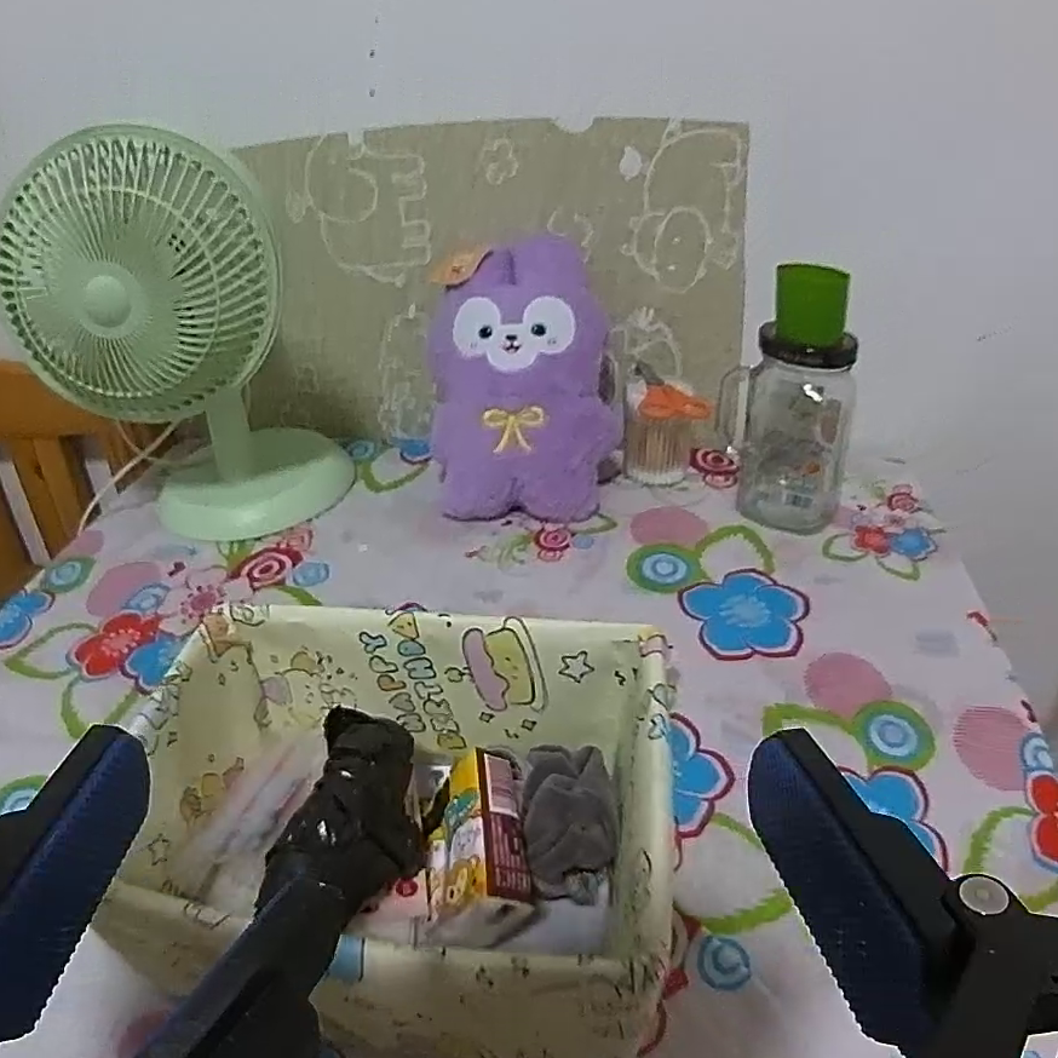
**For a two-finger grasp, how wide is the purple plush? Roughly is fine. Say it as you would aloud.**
twelve centimetres

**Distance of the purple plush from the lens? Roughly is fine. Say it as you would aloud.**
fifty-two centimetres

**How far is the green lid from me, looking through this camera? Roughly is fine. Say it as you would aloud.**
forty-three centimetres

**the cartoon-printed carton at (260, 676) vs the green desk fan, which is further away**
the green desk fan

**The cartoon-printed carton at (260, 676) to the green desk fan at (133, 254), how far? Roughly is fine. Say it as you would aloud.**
twenty-seven centimetres

